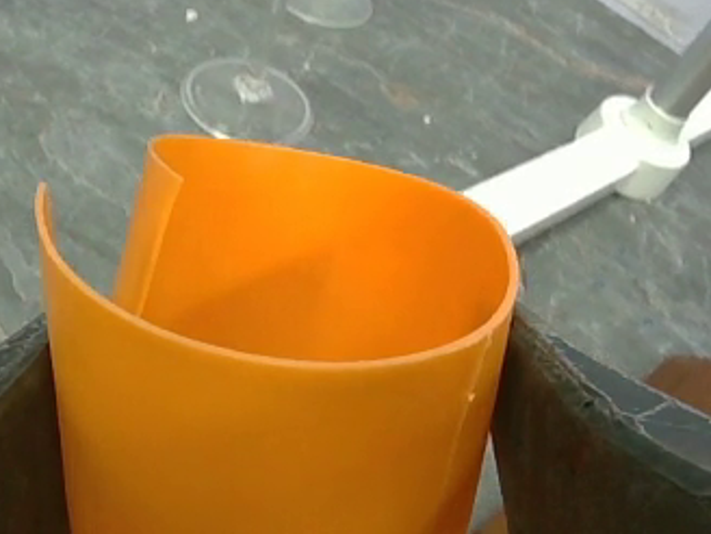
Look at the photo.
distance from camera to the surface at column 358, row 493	10.5 cm
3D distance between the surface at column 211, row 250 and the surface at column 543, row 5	51.9 cm
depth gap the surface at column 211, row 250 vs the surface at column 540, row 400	4.2 cm
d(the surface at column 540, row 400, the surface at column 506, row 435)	1.9 cm
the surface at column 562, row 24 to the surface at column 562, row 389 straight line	54.3 cm
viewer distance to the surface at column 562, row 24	60.3 cm
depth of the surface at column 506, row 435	13.5 cm
